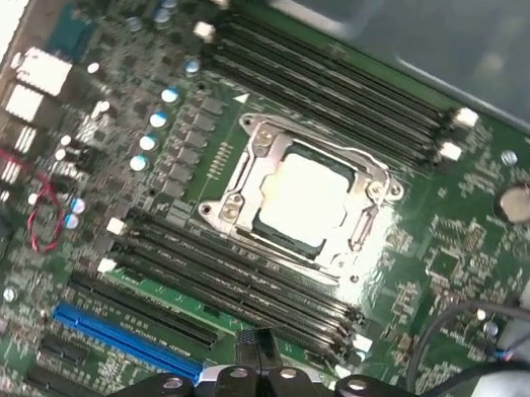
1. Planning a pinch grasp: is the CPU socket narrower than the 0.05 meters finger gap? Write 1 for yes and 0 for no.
0
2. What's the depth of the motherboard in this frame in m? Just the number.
0.224
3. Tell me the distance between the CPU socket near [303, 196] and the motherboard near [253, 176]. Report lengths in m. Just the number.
0.030
